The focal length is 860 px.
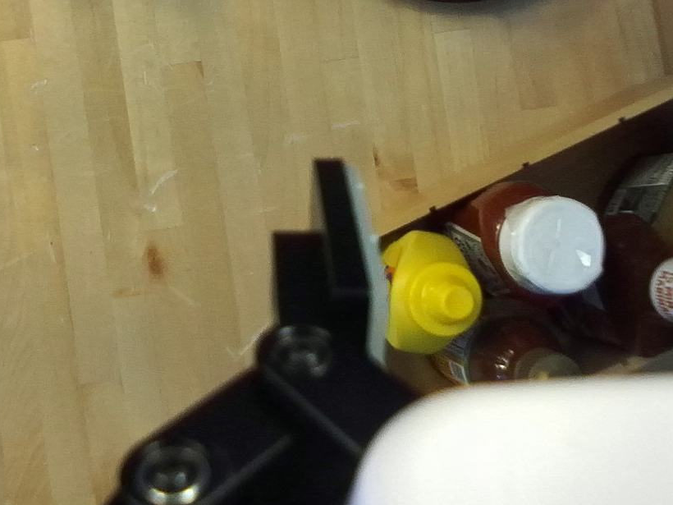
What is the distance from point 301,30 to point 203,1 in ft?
0.237

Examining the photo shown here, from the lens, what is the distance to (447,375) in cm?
56.4

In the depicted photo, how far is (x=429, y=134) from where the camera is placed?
622mm

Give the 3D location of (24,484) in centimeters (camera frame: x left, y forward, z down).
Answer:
(21.0, 57.6, 15.6)

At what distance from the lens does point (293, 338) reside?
12.0cm

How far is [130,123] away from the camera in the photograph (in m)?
0.582

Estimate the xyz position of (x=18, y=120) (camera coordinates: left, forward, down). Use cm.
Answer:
(21.8, 56.8, -9.0)

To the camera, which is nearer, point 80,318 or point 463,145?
point 80,318

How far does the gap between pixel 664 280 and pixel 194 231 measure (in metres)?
0.295

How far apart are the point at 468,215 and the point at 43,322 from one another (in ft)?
0.953

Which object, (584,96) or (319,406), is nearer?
(319,406)

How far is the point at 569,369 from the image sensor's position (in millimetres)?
484

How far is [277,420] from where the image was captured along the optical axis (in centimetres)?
11.3

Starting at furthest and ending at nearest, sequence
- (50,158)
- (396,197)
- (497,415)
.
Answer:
(396,197)
(50,158)
(497,415)

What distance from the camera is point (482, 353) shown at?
515 millimetres

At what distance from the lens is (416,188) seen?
62.1 centimetres

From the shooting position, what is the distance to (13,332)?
0.572 m

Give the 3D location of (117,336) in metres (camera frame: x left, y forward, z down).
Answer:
(0.150, 0.585, 0.057)

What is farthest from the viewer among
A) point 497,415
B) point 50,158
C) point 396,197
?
point 396,197

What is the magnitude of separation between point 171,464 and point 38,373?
0.509m

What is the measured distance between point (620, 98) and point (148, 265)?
35.5cm

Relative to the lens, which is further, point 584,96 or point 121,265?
point 584,96

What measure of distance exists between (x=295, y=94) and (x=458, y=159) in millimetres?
127
